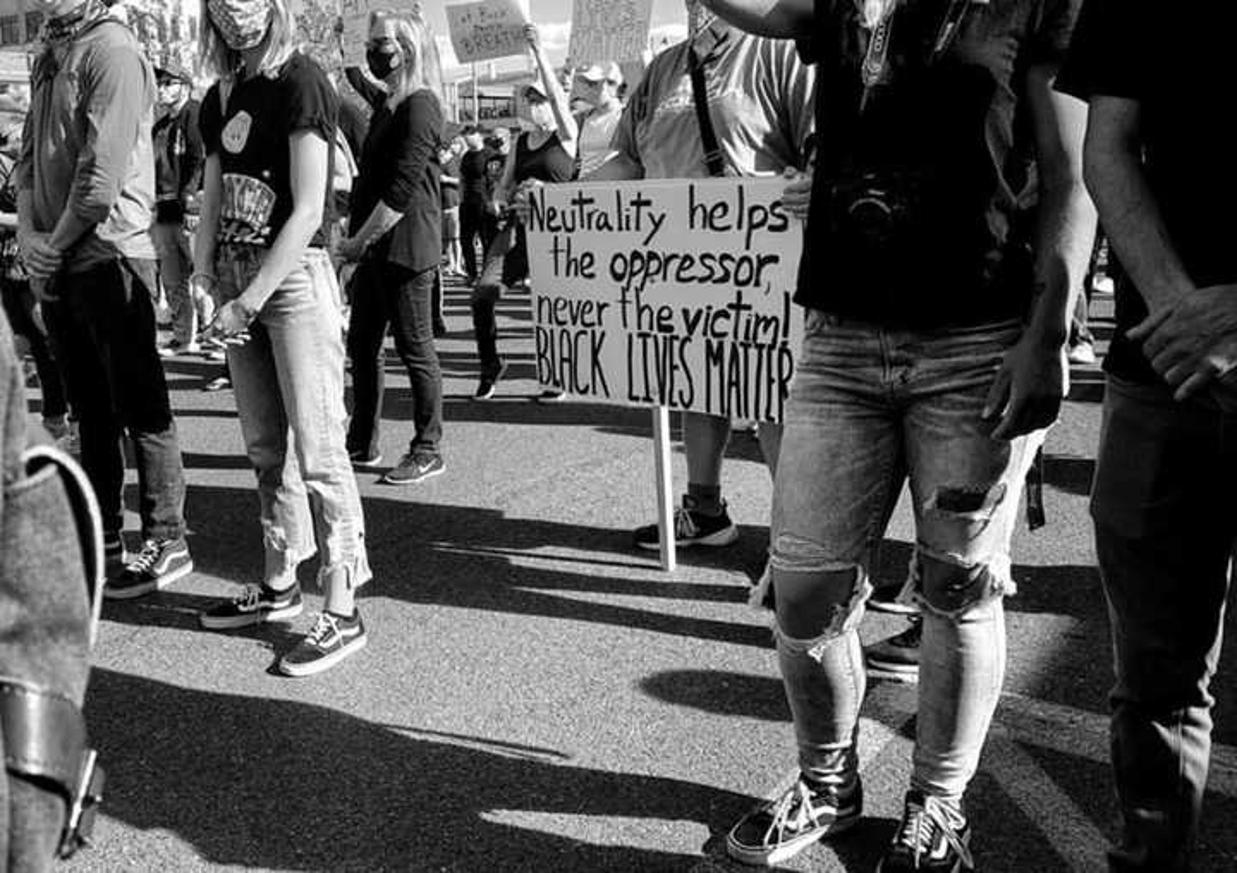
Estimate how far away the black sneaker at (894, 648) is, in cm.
335.2
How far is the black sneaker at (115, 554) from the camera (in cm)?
422.7
